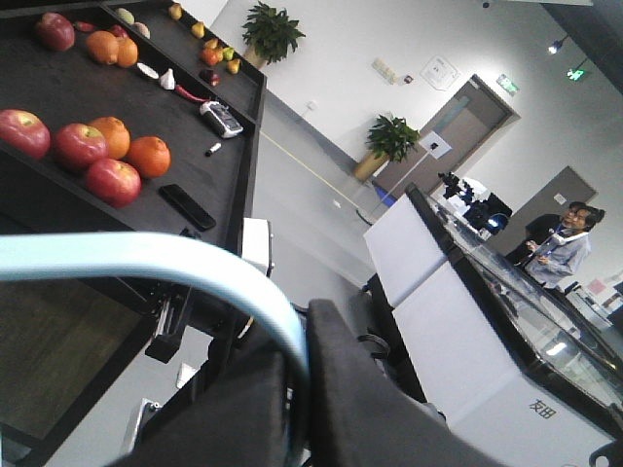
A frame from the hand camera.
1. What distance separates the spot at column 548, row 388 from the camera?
207.0 cm.
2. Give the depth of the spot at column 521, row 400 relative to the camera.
209.3 cm.
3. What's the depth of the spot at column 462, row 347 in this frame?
234.5 cm.
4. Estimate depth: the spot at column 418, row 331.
267.6 cm.
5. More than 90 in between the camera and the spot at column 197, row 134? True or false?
False.
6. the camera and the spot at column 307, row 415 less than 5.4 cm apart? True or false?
False.
